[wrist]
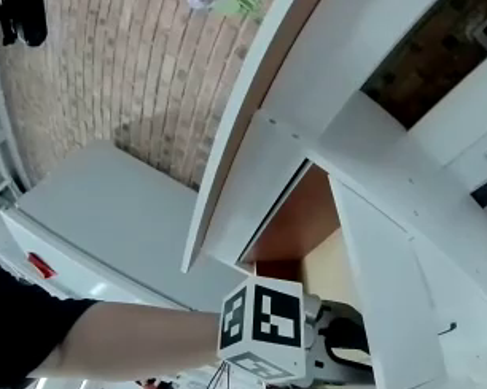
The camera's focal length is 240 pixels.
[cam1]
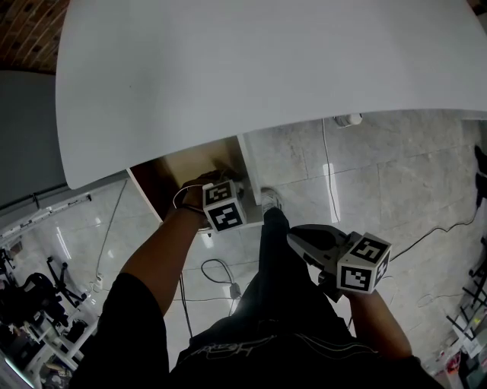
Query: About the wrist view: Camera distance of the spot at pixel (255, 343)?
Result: 16.6 cm
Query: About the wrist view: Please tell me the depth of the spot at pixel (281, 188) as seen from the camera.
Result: 34.4 cm
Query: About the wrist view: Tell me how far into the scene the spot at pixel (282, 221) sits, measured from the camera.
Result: 40.6 cm
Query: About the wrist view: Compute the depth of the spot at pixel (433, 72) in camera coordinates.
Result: 58.9 cm
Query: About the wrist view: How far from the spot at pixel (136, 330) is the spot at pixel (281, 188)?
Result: 26.5 cm
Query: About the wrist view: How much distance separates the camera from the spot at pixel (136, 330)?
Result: 24.8 cm
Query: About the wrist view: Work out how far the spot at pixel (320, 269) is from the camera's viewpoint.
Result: 45.7 cm
